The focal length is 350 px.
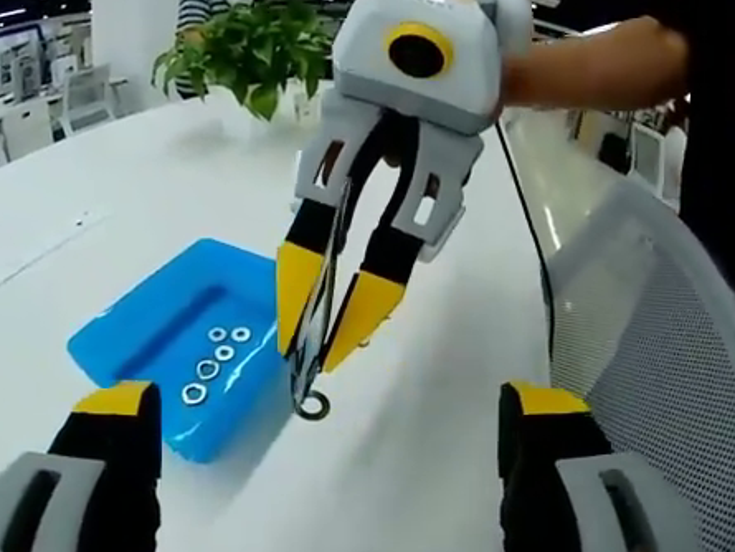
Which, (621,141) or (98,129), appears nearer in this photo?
(98,129)

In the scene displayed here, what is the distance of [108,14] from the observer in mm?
1835

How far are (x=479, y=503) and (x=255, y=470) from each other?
146mm

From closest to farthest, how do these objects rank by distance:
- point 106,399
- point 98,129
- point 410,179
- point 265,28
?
point 106,399
point 410,179
point 265,28
point 98,129

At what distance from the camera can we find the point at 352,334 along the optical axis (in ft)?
0.468

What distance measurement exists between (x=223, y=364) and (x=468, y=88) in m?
0.246

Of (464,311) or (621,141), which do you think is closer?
(464,311)

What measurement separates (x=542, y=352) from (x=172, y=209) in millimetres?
489

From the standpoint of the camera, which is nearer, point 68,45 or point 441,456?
point 441,456

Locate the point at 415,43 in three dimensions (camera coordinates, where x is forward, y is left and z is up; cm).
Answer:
(11.0, -2.0, 8.6)

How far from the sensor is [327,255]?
0.148 meters

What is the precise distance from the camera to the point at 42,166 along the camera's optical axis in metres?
0.517

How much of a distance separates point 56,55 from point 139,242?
552.2cm

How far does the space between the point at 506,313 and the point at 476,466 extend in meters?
0.175

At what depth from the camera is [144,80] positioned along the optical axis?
216.3 cm

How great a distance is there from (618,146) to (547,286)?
17.111 feet

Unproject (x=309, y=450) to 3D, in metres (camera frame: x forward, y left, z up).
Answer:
(0.210, 0.035, -0.117)

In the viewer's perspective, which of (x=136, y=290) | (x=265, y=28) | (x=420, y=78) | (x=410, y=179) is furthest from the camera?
(x=265, y=28)

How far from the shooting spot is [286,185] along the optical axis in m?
0.523

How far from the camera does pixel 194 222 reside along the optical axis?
41.0 cm

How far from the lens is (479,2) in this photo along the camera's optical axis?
0.108m

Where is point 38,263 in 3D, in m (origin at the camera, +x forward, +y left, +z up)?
(0.287, 0.399, -0.001)

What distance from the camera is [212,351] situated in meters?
0.258
